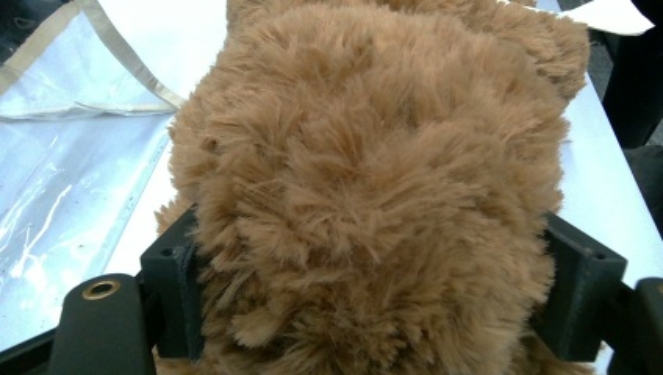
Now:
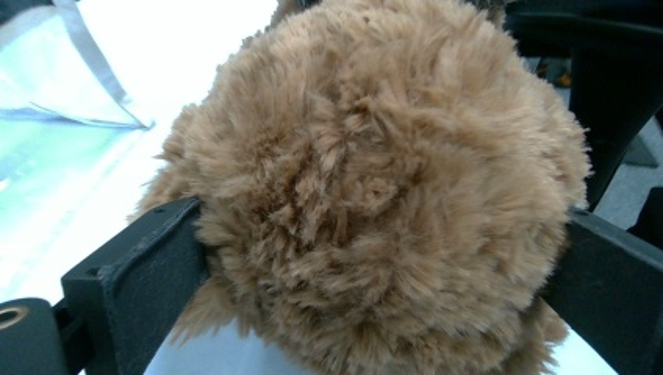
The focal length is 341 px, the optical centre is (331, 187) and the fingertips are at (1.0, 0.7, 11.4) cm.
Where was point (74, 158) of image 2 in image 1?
[123, 149]
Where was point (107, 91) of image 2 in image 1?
[140, 82]
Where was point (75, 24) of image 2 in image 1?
[101, 22]
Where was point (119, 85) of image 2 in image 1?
[150, 73]
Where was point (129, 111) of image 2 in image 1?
[162, 98]
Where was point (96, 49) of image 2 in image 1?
[123, 42]
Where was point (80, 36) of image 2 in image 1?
[107, 33]
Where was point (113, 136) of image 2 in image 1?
[153, 124]
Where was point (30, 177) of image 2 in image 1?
[92, 171]
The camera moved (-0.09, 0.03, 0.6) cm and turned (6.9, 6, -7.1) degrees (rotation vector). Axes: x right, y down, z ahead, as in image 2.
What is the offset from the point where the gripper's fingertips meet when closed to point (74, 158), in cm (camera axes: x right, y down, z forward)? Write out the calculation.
In image 1: (123, 149)
Lens distortion: small
Corrected for the turn = (123, 149) rotated by (-6.9, -6, 7.1) degrees = (78, 160)
Disparity in x = 78 − 74 = 4 px, too small to triangulate
Depth by eye ≈ 23.9 cm
Right of the camera ≈ -18.3 cm
Down from the camera ≈ -2.1 cm
Offset = (right, down, depth) − fingertips = (-18.3, -2.1, 23.9) − (1.0, 0.7, 11.4) = (-19.3, -2.8, 12.5) cm
Between the fingers? no
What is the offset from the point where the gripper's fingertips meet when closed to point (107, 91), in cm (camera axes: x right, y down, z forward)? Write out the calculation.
In image 1: (140, 82)
Lens distortion: small
Corrected for the turn = (140, 82) rotated by (-6.9, -6, 7.1) degrees = (111, 95)
Disparity in x = 111 − 107 = 4 px, too small to triangulate
Depth by eye ≈ 23.0 cm
Right of the camera ≈ -15.3 cm
Down from the camera ≈ -6.6 cm
Offset = (right, down, depth) − fingertips = (-15.3, -6.6, 23.0) − (1.0, 0.7, 11.4) = (-16.3, -7.3, 11.6) cm
Between the fingers? no
